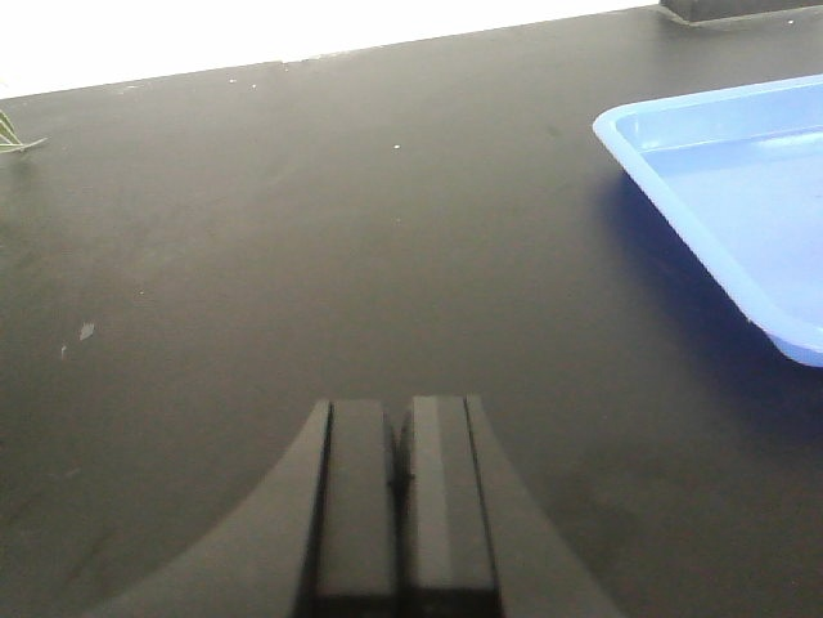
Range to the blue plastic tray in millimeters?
The camera is 411 millimeters from the blue plastic tray.
